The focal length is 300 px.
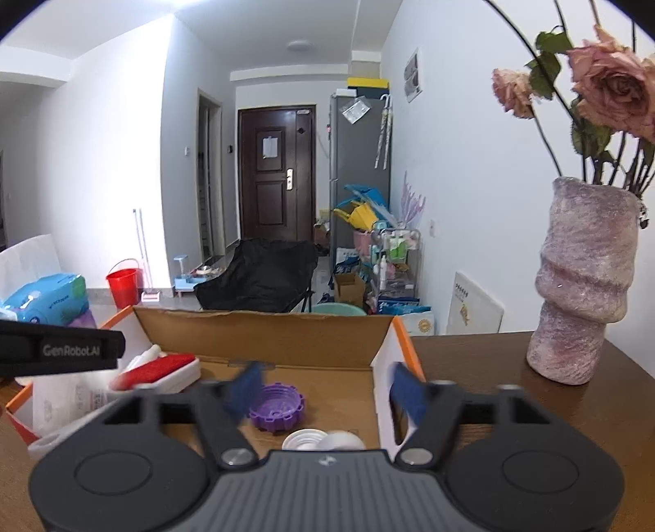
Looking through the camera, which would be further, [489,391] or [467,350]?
[467,350]

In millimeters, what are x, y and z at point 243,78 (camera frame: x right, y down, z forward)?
(-1222, -3116, 3435)

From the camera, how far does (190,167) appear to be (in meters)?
2.75

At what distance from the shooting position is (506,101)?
26.1 centimetres

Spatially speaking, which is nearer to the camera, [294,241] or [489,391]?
[489,391]

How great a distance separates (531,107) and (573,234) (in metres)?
0.16

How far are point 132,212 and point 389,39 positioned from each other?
2912 millimetres

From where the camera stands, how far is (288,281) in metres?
1.53

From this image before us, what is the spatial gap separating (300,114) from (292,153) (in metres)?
0.61

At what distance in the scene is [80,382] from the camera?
0.548 feet

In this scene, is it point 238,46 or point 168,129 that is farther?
point 238,46

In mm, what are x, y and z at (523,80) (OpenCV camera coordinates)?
(222, -246, 228)

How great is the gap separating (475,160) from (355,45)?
2.72 m

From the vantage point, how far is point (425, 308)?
5.264 ft

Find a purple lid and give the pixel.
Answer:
(276, 407)

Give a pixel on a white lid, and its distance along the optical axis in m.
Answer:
[305,440], 0.221 m

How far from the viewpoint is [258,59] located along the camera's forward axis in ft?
10.21

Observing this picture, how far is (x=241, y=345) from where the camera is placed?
1.112 feet

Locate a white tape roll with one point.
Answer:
(342, 440)

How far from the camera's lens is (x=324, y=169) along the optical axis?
13.818 ft
